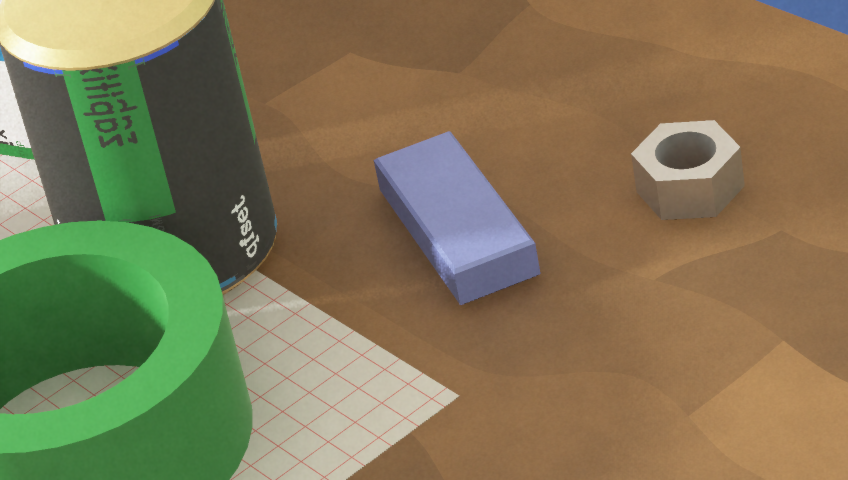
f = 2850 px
<question>How far into the scene is the nut at pixel (x=688, y=170), counting from the camera in mm? Leave out the unit.</question>
<answer>955</answer>
<question>If you measured straight from the can at pixel (x=143, y=121) to the block at pixel (x=457, y=218) with a ruler, what would you get in mm? Leave out the unit.</question>
<answer>114</answer>
<question>Depth to the can at pixel (x=143, y=121), please. (Unit: mm) Leave out the unit.</question>
<answer>914</answer>
<question>Find the distance between the block at pixel (x=457, y=218) and the camera. (Unit: mm) Leave out the unit.</question>
<answer>957</answer>
<question>Estimate depth: point (x=571, y=155). (Unit: mm) Leave out the unit.</question>
<answer>1000</answer>
<question>Compute the depth of point (x=107, y=46) in camera coordinates. (Unit: mm) Leave out the unit.</question>
<answer>899</answer>
<question>Tell me how far into the scene point (x=487, y=44) sits, measured from the camera. (Unit: mm) Leave out the unit.</question>
<answer>1062</answer>
<question>Say the depth of point (x=511, y=77). (Unit: mm) Leave out the unit.</question>
<answer>1043</answer>
